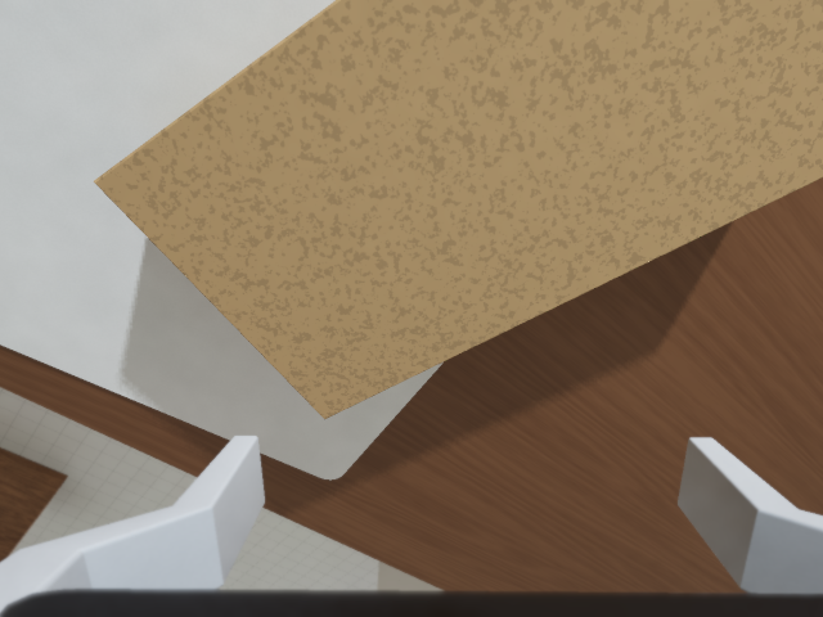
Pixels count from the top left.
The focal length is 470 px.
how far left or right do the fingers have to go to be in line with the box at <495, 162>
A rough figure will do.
1 cm to the right
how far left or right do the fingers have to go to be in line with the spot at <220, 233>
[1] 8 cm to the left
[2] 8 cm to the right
[1]
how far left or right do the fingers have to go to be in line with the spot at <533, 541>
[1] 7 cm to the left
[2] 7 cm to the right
[2]
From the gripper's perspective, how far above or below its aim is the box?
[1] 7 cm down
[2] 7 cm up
[2]
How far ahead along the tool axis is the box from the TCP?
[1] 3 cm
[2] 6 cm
[2]
